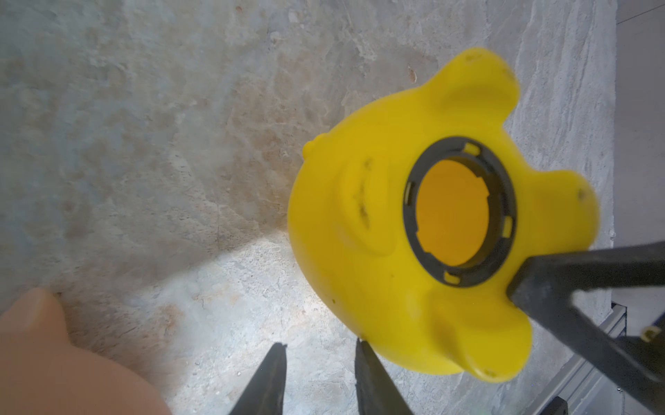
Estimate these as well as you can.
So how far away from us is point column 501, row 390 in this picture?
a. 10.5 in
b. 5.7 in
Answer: a.
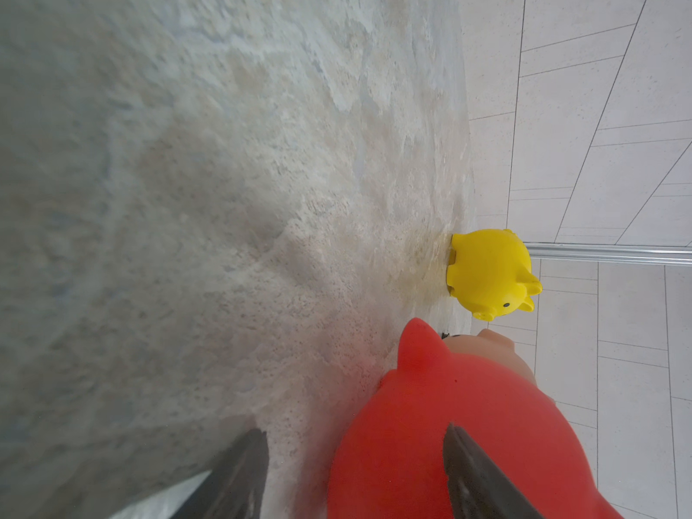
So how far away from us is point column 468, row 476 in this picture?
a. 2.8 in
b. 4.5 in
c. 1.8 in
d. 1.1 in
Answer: a.
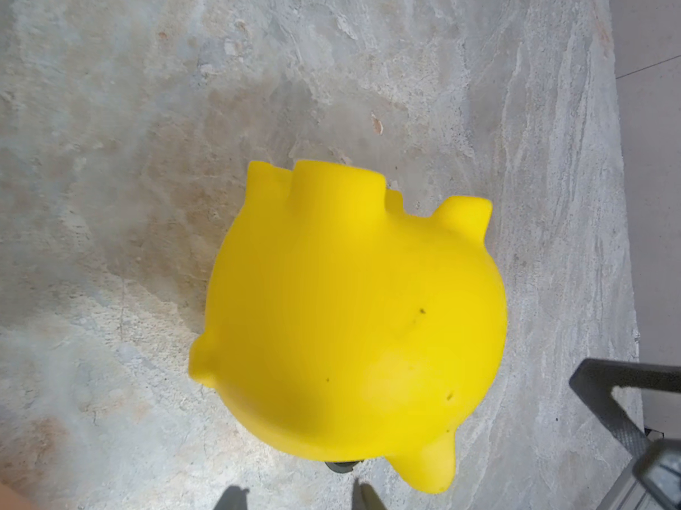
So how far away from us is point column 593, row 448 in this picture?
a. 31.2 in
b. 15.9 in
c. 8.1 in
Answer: b.
